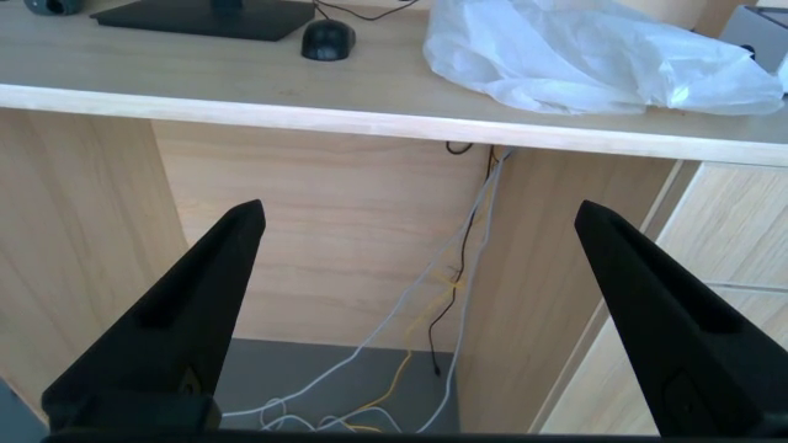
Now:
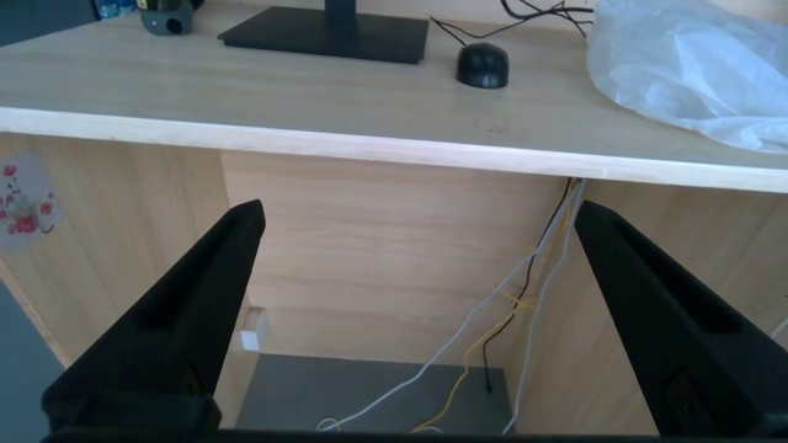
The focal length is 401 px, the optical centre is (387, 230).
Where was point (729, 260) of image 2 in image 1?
hidden
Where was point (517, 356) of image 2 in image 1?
[460, 339]
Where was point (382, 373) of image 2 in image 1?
[331, 355]
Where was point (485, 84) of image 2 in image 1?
[320, 56]
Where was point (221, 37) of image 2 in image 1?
[94, 16]
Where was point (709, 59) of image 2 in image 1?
[492, 26]
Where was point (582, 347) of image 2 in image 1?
[498, 325]
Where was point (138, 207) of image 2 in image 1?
[48, 181]
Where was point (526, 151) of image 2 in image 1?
[297, 109]
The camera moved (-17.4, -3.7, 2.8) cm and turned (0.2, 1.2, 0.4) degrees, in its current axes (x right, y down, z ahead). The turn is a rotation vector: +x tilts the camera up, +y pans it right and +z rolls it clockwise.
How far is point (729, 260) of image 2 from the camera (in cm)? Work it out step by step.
In image 1: hidden, so can't triangulate
Depth ~ 46.6 cm
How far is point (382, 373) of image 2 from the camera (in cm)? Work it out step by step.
In image 1: (331, 355)
Lens distortion: small
Corrected for the turn = (331, 355) rotated by (-0.2, -1.2, -0.4) degrees = (323, 357)
Parallax in x = 323 - 382 = -59 px
Pixels from centre = 323 - 387 = -64 px
Depth = (focal length * move right - pixels from centre * move ahead) / parallax = (401 * (-17.4) - (-64) * 2.8) / (-59) = (-6977.4 - (-179.2)) / (-59) = -6798.2 / (-59) = 115.2 cm
